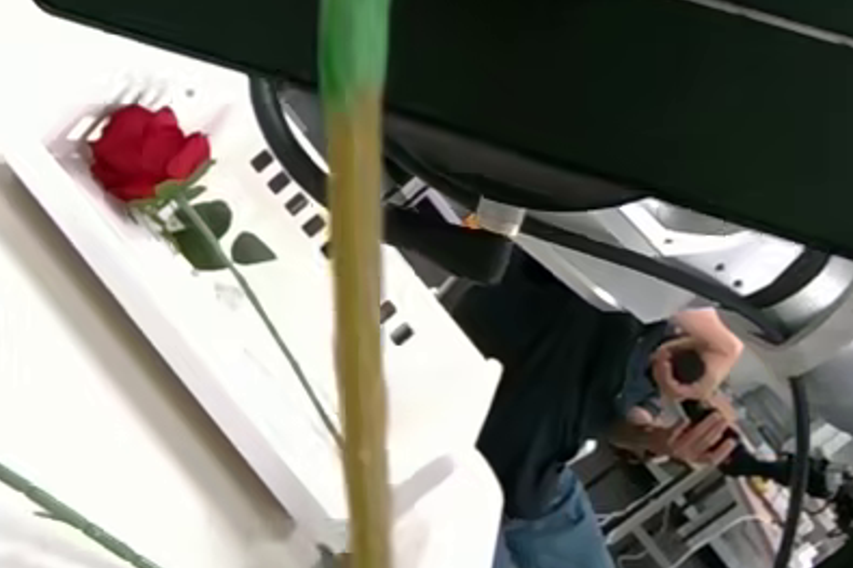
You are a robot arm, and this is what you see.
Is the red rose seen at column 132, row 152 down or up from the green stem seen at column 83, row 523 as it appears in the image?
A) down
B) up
B

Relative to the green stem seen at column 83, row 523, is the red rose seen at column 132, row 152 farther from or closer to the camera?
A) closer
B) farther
B

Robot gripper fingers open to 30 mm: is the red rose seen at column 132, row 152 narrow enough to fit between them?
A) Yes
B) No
B

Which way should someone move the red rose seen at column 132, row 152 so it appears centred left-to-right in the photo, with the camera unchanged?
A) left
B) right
B

